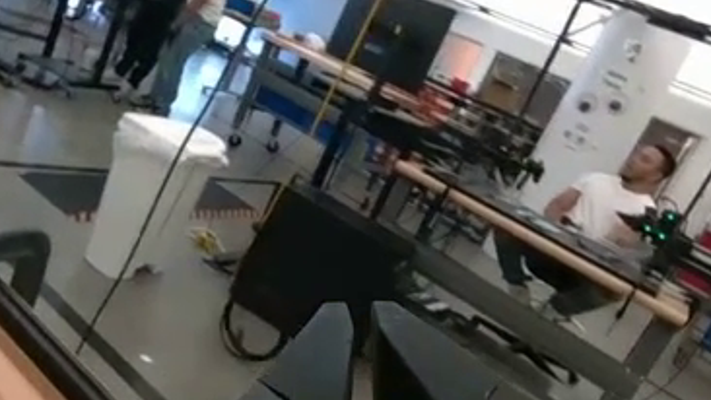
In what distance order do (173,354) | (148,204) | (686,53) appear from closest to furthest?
(173,354), (148,204), (686,53)

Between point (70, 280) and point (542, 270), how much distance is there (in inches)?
77.21

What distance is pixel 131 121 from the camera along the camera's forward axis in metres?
2.282

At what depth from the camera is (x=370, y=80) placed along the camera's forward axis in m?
3.041

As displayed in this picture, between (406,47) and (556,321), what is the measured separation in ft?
4.493

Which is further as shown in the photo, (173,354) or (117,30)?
(117,30)

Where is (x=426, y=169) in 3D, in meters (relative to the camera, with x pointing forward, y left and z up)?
(2.836, -0.307, 0.132)

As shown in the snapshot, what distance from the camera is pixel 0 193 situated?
2.594 m

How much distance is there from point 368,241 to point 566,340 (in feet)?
2.891

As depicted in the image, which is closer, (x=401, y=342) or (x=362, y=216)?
(x=401, y=342)

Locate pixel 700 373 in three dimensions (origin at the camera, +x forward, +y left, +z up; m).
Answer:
(4.484, -2.370, -1.204)

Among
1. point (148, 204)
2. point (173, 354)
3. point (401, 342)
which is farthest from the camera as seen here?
point (148, 204)

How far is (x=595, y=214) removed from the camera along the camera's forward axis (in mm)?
2868

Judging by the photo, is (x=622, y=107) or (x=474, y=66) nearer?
(x=622, y=107)

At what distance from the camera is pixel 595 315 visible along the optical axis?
9.056ft

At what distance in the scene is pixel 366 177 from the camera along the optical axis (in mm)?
3495

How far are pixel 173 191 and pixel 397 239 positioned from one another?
91.7cm

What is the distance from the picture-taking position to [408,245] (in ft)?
8.517

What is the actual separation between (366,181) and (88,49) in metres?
2.860

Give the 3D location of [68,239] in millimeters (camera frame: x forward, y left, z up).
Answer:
(2490, 1177, -163)

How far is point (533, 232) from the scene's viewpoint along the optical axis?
2549 millimetres

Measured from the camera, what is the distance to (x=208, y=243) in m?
3.144

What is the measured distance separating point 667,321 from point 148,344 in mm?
1800
